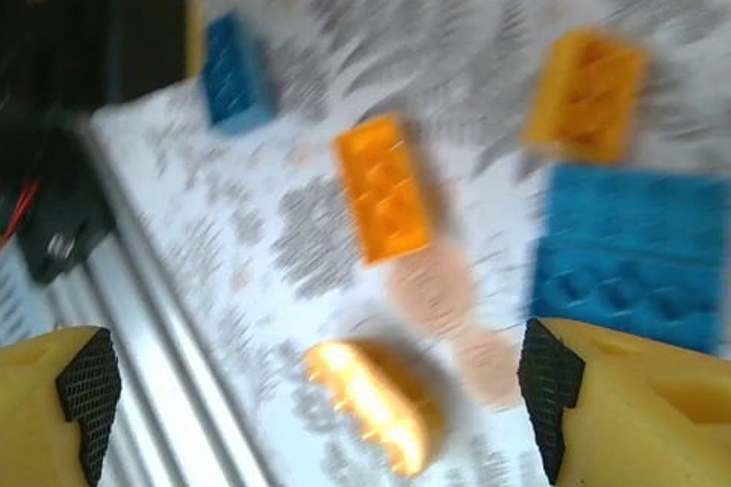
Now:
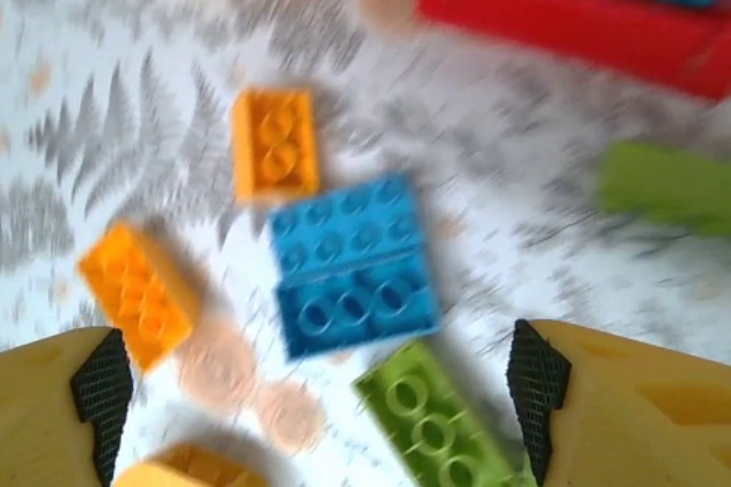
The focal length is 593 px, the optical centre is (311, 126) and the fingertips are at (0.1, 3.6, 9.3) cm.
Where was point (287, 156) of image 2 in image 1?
[594, 114]
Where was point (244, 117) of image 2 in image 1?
[567, 58]
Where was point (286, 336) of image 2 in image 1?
[529, 294]
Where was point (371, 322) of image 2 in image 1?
[629, 320]
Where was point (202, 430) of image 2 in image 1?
[392, 339]
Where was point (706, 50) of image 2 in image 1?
out of view
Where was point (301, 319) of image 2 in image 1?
[550, 284]
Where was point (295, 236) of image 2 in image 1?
[578, 199]
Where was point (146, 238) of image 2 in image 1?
[401, 140]
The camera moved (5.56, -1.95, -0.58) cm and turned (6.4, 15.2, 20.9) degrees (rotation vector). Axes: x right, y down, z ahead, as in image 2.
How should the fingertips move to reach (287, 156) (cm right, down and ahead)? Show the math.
Same point in image 1: (594, 114)
Lens distortion: small
Corrected for the turn = (594, 114) rotated by (-6.4, -15.2, -20.9) degrees = (412, 113)
Shift in x = 412 - 287 = 125 px
Pixels from centre = 412 - 311 = 101 px
Depth = (focal length * move right - pixels from centre * move ahead) / shift = (593 * 5.56 - 101 * (-0.58)) / 125 = (3297.08 - (-58.58)) / 125 = 3355.66 / 125 = 26.8 cm
Right of the camera = (x - centre x) * depth / focal length = (287 - 311) * 26.8 / 593 = -1.1 cm
Down from the camera = (y - centre y) * depth / focal length = (156 - 126) * 26.8 / 593 = 1.4 cm
From the fingertips = (right, down, depth) - fingertips = (-1.1, 1.4, 26.8) - (0.1, 3.6, 9.3) = (-1.2, -2.2, 17.5) cm
Would closing now pinch that exact spot? no
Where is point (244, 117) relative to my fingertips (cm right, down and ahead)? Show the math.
Same point in image 1: (567, 58)
Lens distortion: small
Corrected for the turn = (567, 58) rotated by (-6.4, -15.2, -20.9) degrees = (372, 73)
Shift in x = 372 - 244 = 128 px
Pixels from centre = 372 - 311 = 61 px
Depth = (focal length * move right - pixels from centre * move ahead) / shift = (593 * 5.56 - 61 * (-0.58)) / 128 = (3297.08 - (-35.38)) / 128 = 3332.46 / 128 = 26.0 cm
Right of the camera = (x - centre x) * depth / focal length = (244 - 311) * 26.0 / 593 = -2.9 cm
Down from the camera = (y - centre y) * depth / focal length = (117 - 126) * 26.0 / 593 = -0.4 cm
From the fingertips = (right, down, depth) - fingertips = (-2.9, -0.4, 26.0) - (0.1, 3.6, 9.3) = (-3.0, -4.0, 16.7) cm
Would closing now pinch that exact spot? no
